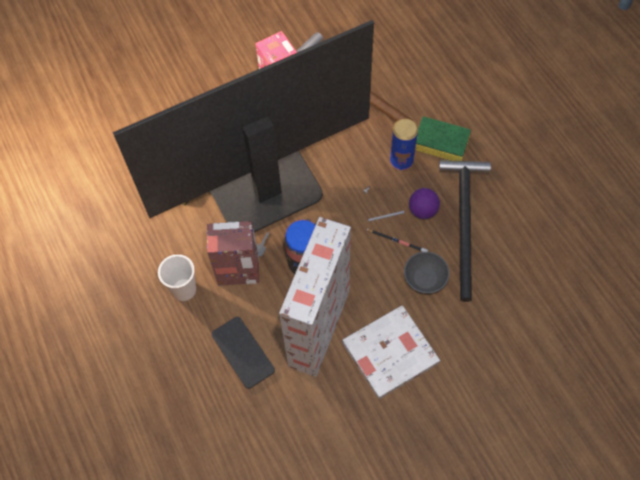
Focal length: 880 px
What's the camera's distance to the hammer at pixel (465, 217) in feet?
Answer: 6.2
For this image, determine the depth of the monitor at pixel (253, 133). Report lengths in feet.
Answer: 5.5
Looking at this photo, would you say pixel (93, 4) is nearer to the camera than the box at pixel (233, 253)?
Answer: Nope.
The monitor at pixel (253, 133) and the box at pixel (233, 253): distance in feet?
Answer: 0.8
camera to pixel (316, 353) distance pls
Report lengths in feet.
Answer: 5.4
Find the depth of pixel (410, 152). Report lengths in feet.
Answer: 6.2
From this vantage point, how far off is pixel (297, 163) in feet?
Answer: 6.5
